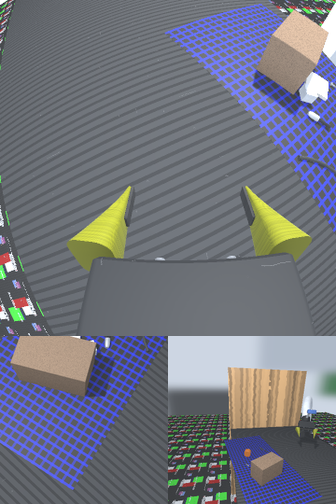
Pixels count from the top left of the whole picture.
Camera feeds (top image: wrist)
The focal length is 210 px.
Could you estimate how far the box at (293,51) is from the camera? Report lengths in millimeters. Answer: 237 mm.
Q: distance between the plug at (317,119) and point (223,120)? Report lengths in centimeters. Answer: 17.4 cm.
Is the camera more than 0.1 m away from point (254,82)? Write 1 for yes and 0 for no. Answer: 1
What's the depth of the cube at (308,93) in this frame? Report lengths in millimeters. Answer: 281 mm.
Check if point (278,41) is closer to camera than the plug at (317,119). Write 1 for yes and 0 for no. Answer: 1
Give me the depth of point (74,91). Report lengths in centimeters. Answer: 32.0 cm.
